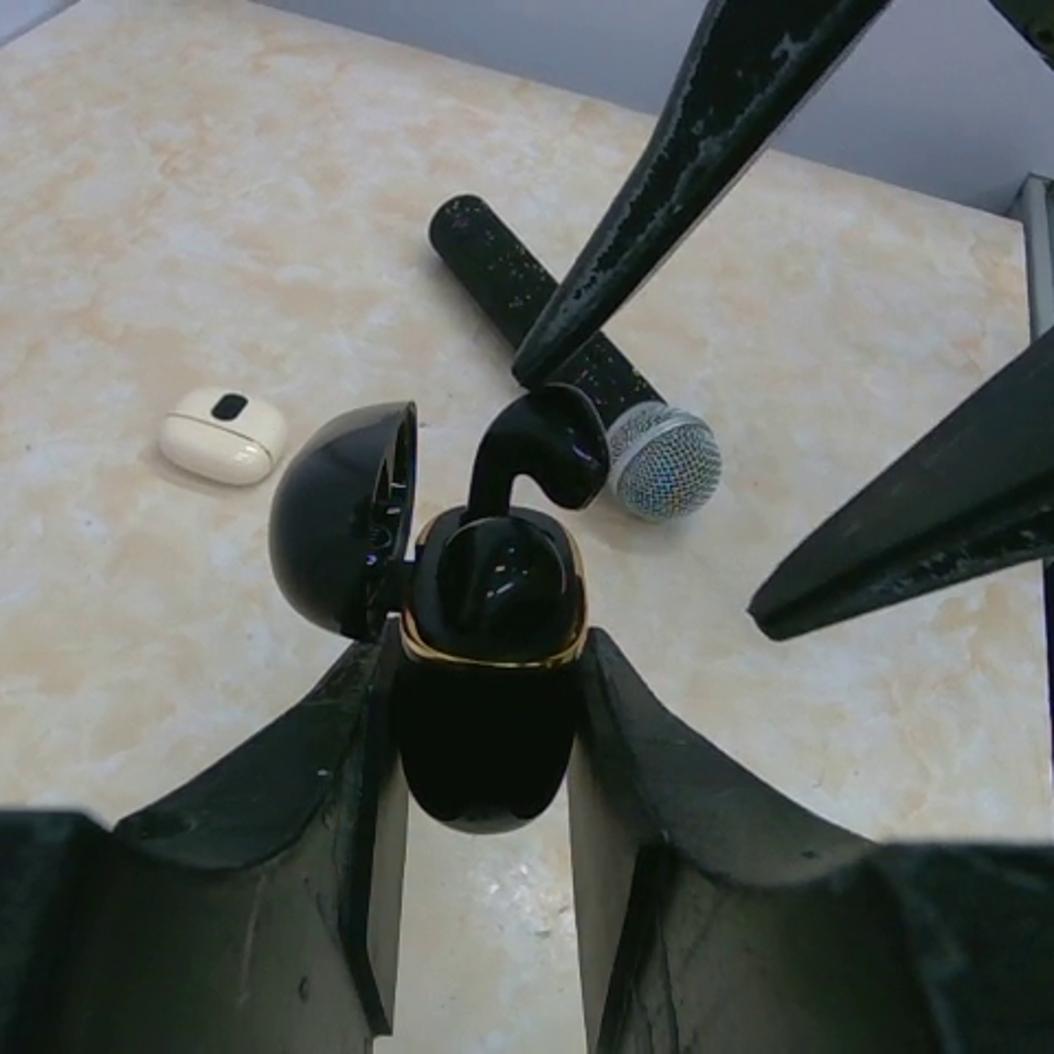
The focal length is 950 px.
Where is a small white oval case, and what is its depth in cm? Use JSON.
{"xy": [227, 429], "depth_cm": 41.3}
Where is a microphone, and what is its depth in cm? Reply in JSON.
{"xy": [666, 455], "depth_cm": 40.8}
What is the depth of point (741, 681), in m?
0.391
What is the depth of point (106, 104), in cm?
61.7
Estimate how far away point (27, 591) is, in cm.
37.7
